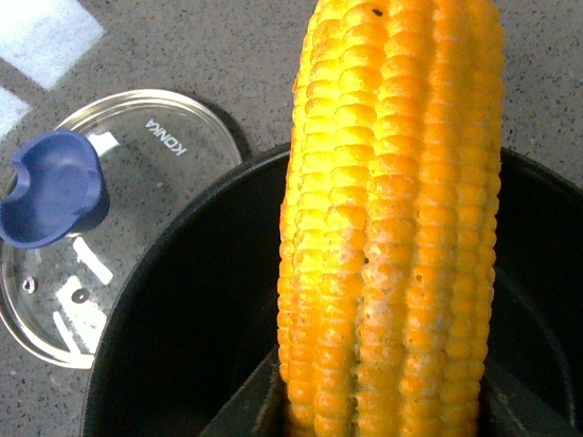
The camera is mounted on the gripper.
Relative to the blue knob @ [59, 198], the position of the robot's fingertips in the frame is lower.
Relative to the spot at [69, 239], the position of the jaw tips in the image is lower.
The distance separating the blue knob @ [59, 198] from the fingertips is 18.0cm.
